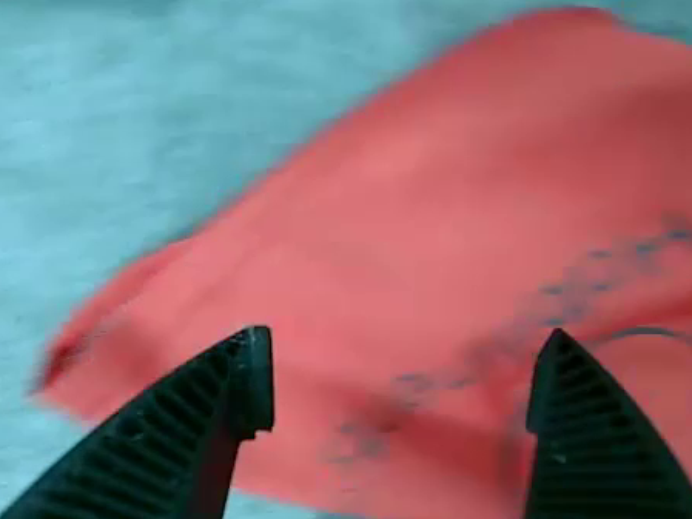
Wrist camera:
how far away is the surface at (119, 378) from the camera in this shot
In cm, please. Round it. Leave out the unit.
23
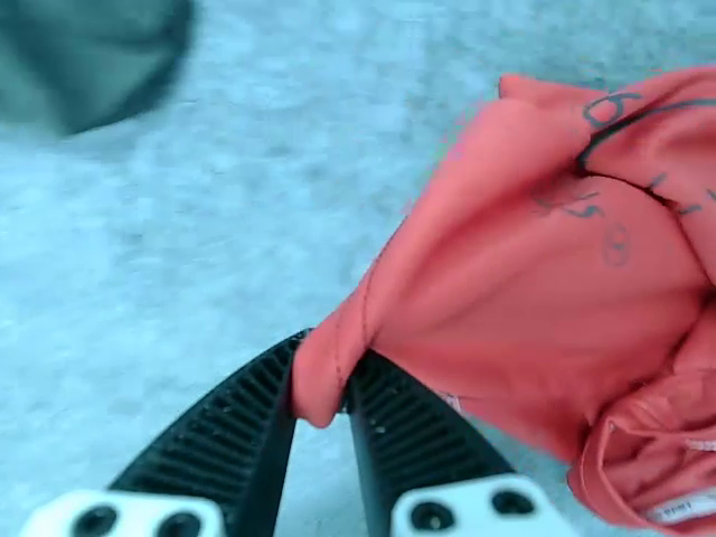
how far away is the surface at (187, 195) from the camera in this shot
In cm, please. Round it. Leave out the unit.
21
